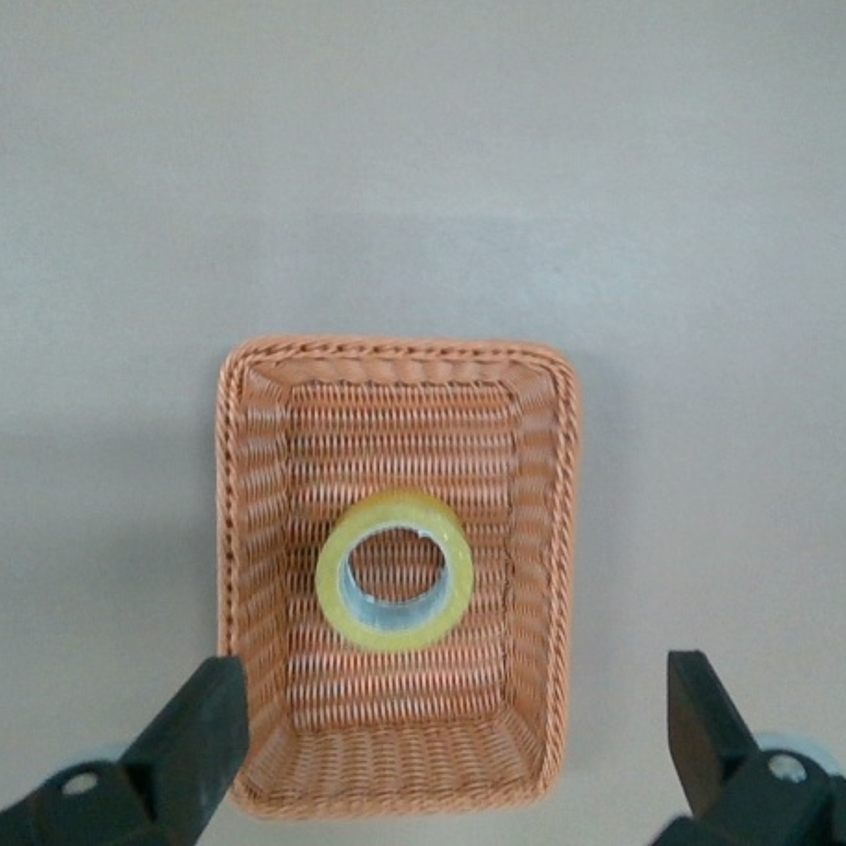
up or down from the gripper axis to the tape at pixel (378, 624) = down
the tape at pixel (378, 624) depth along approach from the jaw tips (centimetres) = 34.5
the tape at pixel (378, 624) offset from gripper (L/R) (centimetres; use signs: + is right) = -7.8
